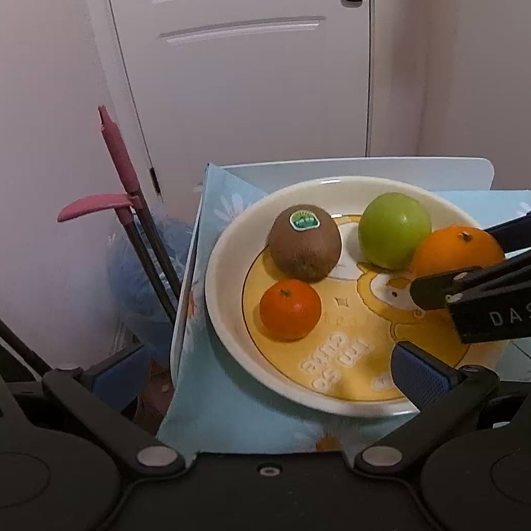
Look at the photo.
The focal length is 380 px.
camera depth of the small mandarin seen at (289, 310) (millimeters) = 218
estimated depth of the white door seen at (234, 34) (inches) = 38.7
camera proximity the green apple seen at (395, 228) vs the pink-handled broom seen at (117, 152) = green apple
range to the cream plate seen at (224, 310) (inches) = 8.9
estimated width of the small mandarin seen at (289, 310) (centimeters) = 3.7
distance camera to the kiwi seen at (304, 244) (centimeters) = 24.7
